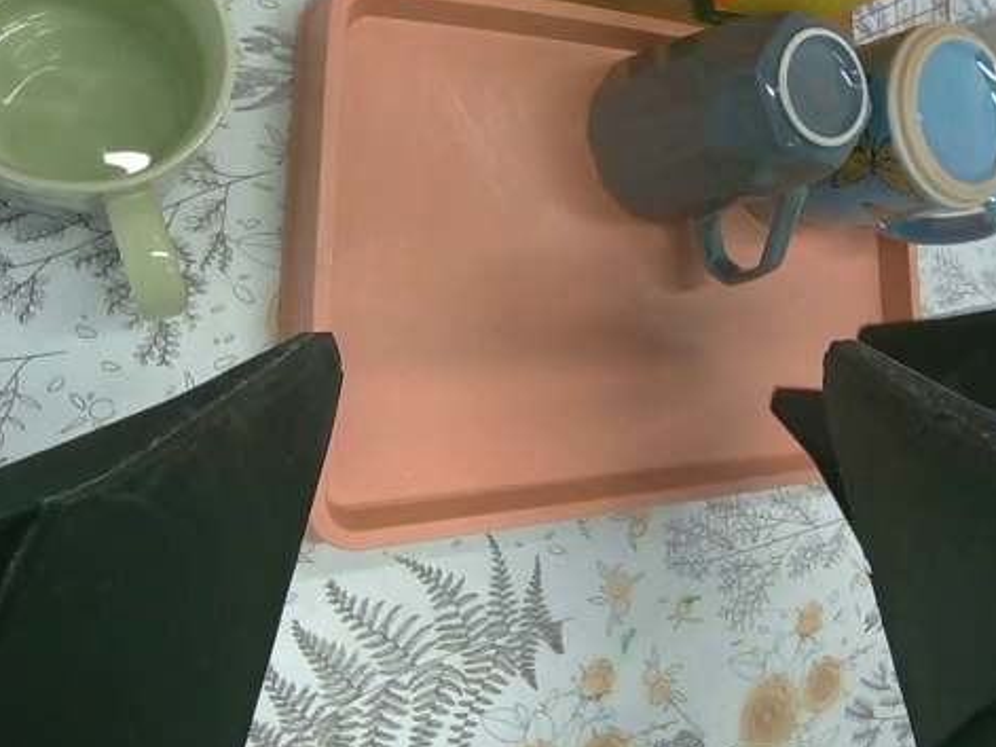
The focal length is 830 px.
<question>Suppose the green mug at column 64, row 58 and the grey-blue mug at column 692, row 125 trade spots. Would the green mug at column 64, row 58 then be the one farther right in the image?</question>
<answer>yes</answer>
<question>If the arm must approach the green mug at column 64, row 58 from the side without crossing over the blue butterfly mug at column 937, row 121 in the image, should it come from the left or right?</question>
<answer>left</answer>
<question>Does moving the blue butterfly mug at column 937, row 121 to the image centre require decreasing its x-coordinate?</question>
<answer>yes</answer>
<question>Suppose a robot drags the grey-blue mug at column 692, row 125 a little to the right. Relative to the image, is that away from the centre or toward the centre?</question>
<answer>away from the centre</answer>
